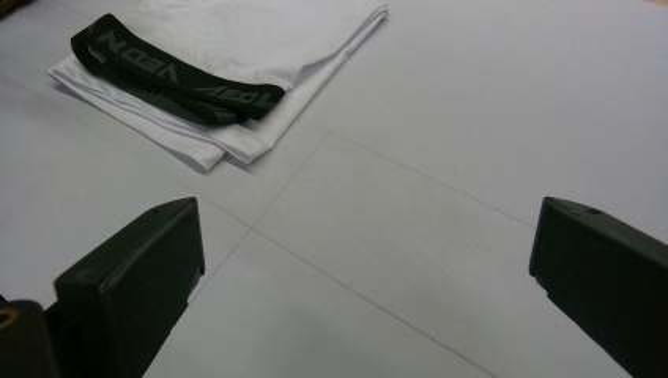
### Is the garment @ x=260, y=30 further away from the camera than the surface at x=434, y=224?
yep

